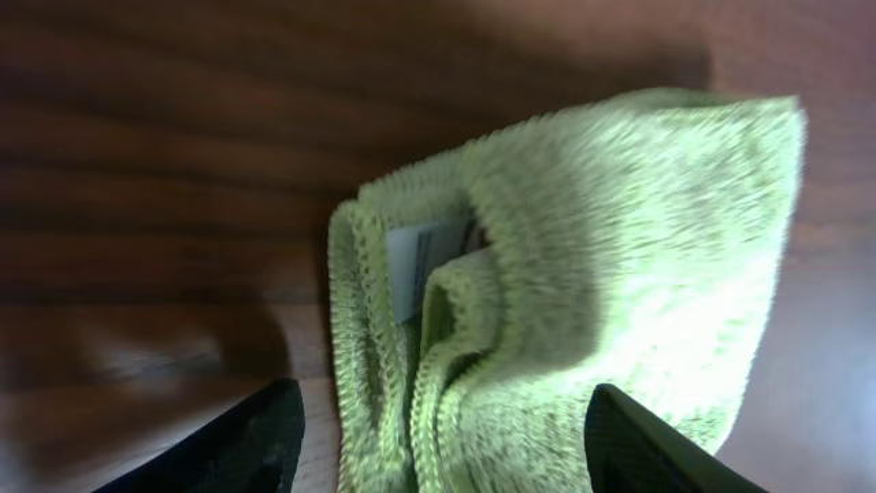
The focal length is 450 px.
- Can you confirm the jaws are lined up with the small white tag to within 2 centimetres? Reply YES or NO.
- NO
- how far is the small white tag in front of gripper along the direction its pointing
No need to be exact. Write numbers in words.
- one centimetre
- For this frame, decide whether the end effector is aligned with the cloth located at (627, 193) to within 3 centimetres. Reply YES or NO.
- NO
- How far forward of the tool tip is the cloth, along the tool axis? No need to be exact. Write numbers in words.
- two centimetres
